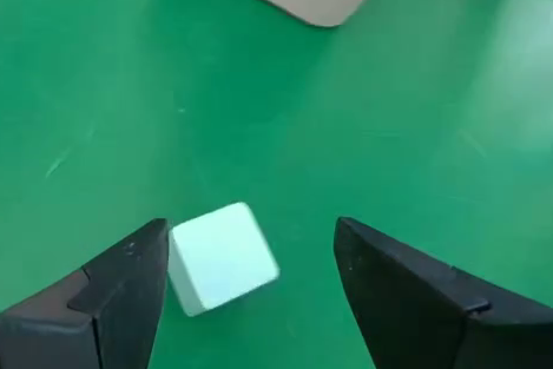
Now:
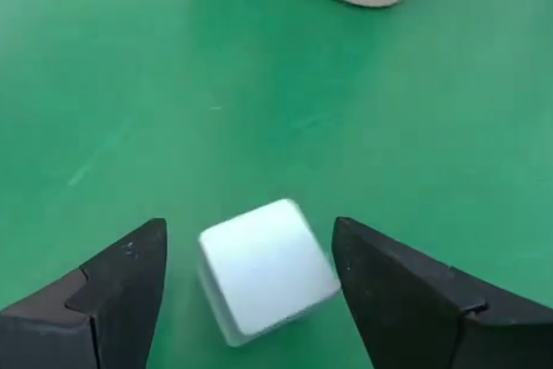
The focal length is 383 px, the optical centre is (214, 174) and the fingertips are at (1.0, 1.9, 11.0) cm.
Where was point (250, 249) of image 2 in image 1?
[213, 245]
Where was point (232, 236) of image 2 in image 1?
[199, 233]
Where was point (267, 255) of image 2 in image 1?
[226, 250]
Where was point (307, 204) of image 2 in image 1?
[254, 203]
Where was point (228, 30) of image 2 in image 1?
[190, 34]
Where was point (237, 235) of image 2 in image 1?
[203, 232]
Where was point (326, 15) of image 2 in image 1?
[280, 29]
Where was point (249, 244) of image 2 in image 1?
[213, 241]
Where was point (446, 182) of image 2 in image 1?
[364, 187]
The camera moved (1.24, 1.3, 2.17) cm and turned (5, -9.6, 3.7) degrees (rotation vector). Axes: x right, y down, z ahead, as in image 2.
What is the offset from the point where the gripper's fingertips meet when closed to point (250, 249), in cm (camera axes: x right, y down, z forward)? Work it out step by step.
In image 1: (213, 245)
Lens distortion: small
Without the rotation = (213, 245) rotated by (-5, 9.6, -3.7) degrees = (284, 279)
Shift in x = 284 - 250 = 34 px
Pixels from centre = 284 - 214 = 70 px
Depth = (focal length * move right - pixels from centre * move ahead) / shift = (383 * 1.24 - 70 * 2.17) / 34 = (474.92 - 151.9) / 34 = 323.02 / 34 = 9.5 cm
Right of the camera = (x - centre x) * depth / focal length = (250 - 214) * 9.5 / 383 = 0.9 cm
Down from the camera = (y - centre y) * depth / focal length = (249 - 174) * 9.5 / 383 = 1.9 cm
Offset = (right, down, depth) - fingertips = (0.9, 1.9, 9.5) - (1.0, 1.9, 11.0) = (-0.1, 0.0, -1.5) cm
If I closed now, would that point be between the fingertips? yes
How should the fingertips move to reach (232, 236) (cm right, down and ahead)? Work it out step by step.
In image 1: (199, 233)
Lens distortion: small
Without the rotation = (199, 233) rotated by (-5, 9.6, -3.7) degrees = (269, 267)
Shift in x = 269 - 232 = 37 px
Pixels from centre = 269 - 214 = 55 px
Depth = (focal length * move right - pixels from centre * move ahead) / shift = (383 * 1.24 - 55 * 2.17) / 37 = (474.92 - 119.35) / 37 = 355.57 / 37 = 9.6 cm
Right of the camera = (x - centre x) * depth / focal length = (232 - 214) * 9.6 / 383 = 0.5 cm
Down from the camera = (y - centre y) * depth / focal length = (236 - 174) * 9.6 / 383 = 1.6 cm
Offset = (right, down, depth) - fingertips = (0.5, 1.6, 9.6) - (1.0, 1.9, 11.0) = (-0.5, -0.3, -1.4) cm
If I closed now, would that point be between the fingertips? yes
